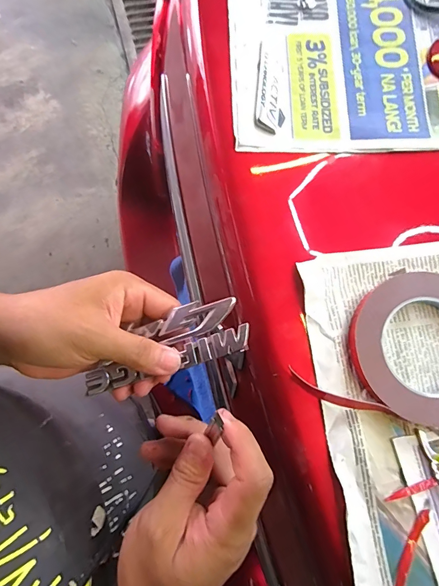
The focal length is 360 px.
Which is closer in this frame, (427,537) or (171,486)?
(171,486)

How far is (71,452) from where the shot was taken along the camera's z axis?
30.8 centimetres

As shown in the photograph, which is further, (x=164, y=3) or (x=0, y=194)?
(x=0, y=194)

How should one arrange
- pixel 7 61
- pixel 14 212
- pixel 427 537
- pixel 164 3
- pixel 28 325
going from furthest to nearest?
pixel 7 61 → pixel 14 212 → pixel 164 3 → pixel 427 537 → pixel 28 325

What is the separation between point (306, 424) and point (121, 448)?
0.622 ft

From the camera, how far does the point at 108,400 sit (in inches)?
15.80

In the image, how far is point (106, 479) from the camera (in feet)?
1.075

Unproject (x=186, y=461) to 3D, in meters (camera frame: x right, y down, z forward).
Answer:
(-0.022, 0.110, 0.233)

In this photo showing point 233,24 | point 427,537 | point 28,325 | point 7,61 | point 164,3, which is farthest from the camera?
point 7,61

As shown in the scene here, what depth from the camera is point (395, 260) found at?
0.332 metres

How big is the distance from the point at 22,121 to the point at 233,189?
167.1cm

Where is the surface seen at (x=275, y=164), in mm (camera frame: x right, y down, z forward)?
(52, -121, 346)

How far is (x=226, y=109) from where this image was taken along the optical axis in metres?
0.360

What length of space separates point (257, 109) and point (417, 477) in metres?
0.352

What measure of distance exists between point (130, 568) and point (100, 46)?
2.104 metres

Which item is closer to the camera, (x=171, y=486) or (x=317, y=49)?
(x=171, y=486)

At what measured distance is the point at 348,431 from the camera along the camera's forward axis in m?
0.294

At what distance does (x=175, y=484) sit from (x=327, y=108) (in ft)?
1.190

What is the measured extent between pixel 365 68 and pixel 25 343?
41.0 cm

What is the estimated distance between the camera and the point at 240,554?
21.4 cm

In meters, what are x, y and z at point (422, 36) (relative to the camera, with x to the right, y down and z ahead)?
(0.210, -0.267, 0.389)

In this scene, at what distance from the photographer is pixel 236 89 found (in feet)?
1.200

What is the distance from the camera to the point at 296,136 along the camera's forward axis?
0.356 meters
